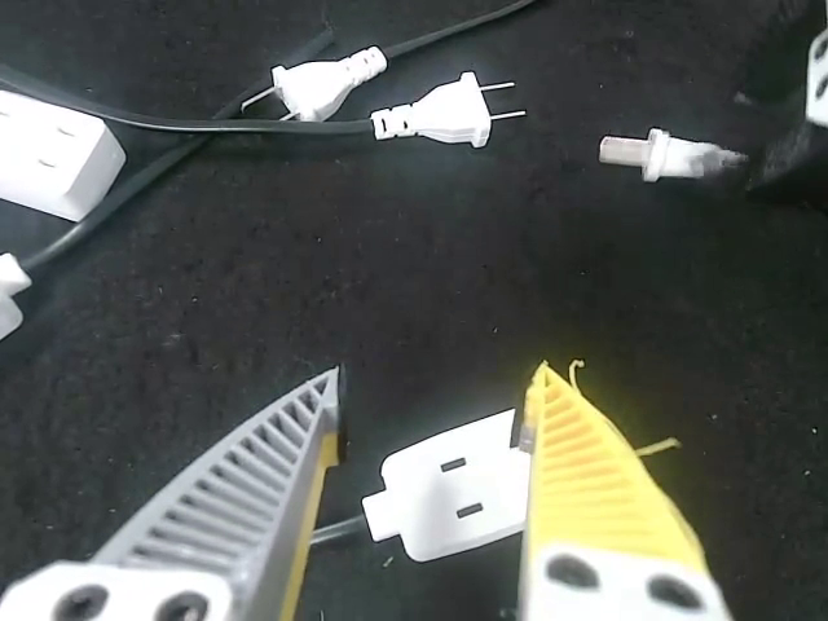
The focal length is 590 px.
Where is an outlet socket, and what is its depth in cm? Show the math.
Position in the image: (446, 497)
Opposite edges: (431, 438), (468, 548)
Size in the image = √((468 - 431)² + (548 - 438)²) = 116 px
Physical size ≈ 2.8 cm
Distance from the camera = focal length · physical size / size in the image = 590 · 2.8 / 116 = 14.2 cm
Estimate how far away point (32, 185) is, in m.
0.173
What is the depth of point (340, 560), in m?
0.155
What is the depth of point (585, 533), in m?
0.081
